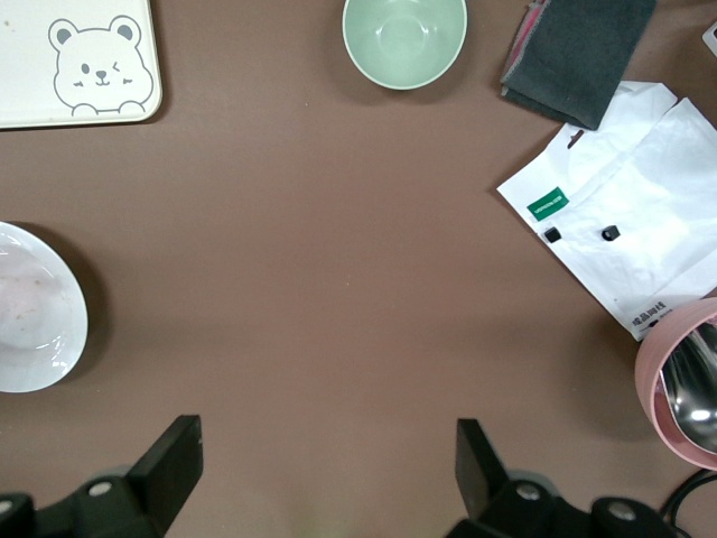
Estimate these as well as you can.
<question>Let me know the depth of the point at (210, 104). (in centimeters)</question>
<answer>49.3 centimeters.</answer>
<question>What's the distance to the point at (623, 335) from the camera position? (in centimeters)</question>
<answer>53.9 centimeters.</answer>
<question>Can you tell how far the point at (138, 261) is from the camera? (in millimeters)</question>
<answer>542 millimeters.</answer>
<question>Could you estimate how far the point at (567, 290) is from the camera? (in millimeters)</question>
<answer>528 millimeters.</answer>
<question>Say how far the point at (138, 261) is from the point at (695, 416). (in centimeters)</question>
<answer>68.5 centimeters.</answer>
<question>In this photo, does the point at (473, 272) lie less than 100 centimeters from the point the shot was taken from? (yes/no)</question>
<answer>Yes.</answer>
